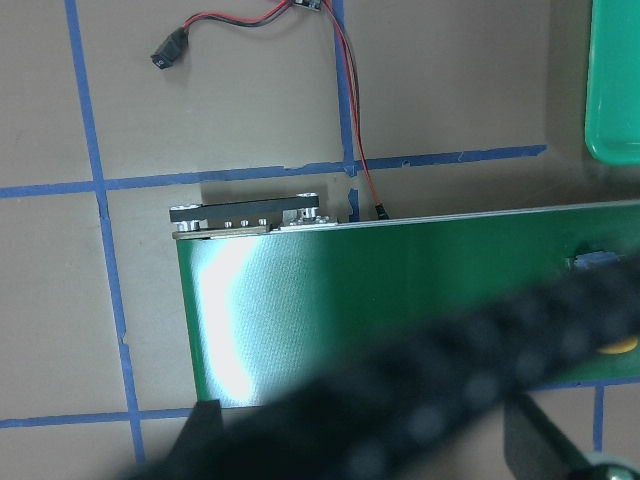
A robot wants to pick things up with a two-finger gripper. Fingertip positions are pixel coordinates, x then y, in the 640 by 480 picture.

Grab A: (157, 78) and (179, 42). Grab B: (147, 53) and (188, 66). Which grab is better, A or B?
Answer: B

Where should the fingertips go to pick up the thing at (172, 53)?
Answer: [[154, 37], [191, 62]]

